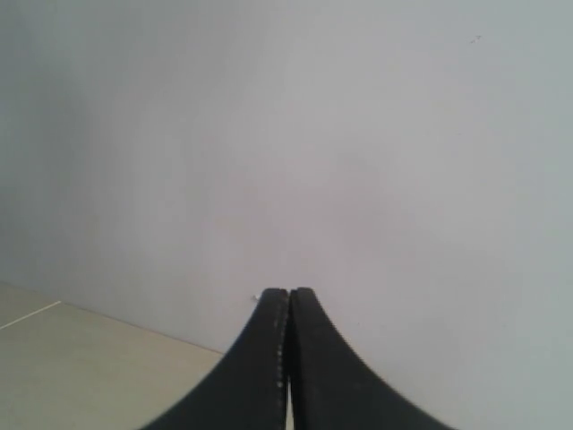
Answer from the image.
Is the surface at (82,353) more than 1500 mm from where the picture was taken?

No.

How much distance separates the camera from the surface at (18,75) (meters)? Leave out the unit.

0.818

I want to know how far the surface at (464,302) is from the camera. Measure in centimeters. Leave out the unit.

57.4

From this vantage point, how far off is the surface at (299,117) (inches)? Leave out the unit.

23.8

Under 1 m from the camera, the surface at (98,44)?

Yes.

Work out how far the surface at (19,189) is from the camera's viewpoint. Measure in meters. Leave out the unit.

0.910

